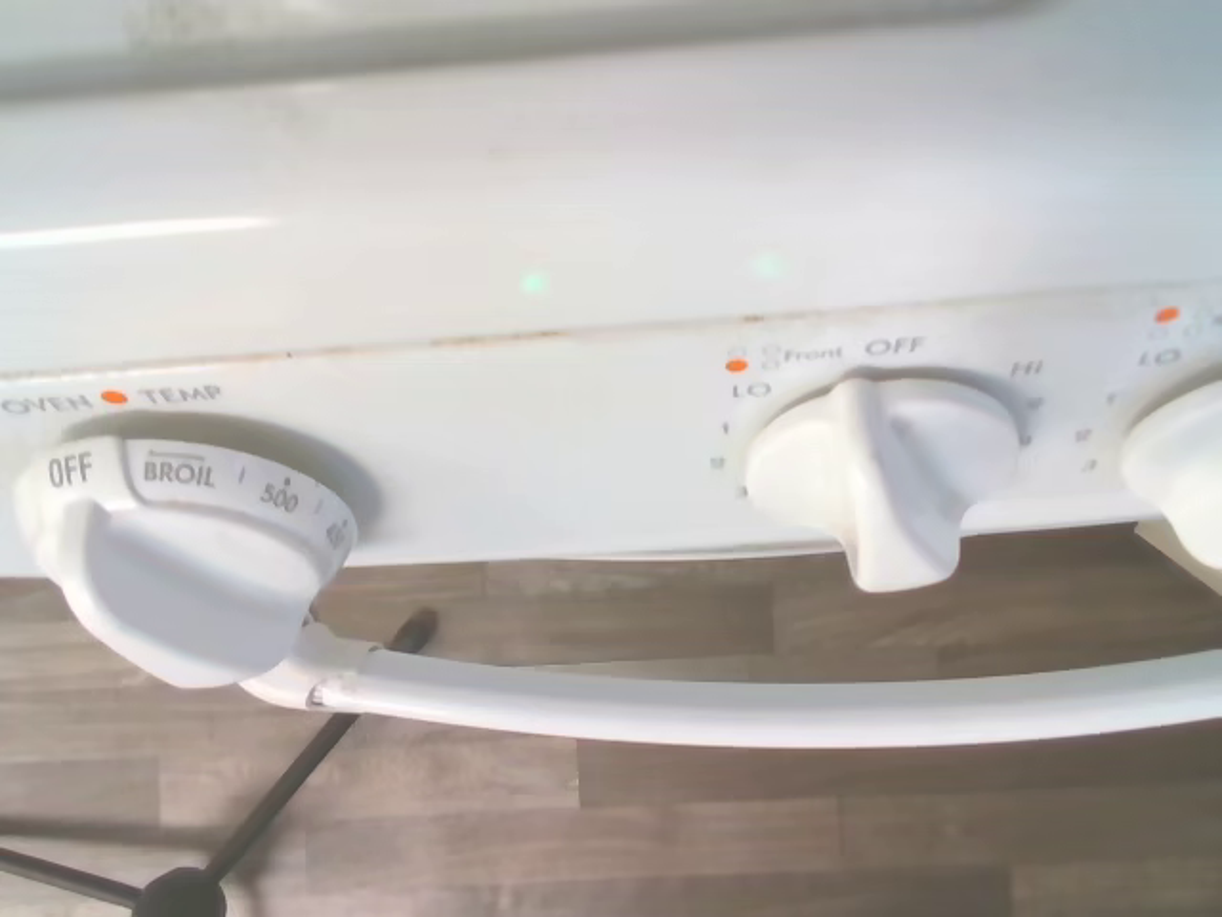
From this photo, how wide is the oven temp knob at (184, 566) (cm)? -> 3.9 centimeters, roughly.
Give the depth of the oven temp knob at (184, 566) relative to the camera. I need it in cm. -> I'd estimate 20.2 centimeters.
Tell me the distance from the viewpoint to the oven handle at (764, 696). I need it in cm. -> Close to 30.6 centimeters.
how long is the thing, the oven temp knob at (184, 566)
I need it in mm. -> About 57 millimeters.
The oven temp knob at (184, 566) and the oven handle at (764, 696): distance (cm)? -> Roughly 16.0 centimeters.
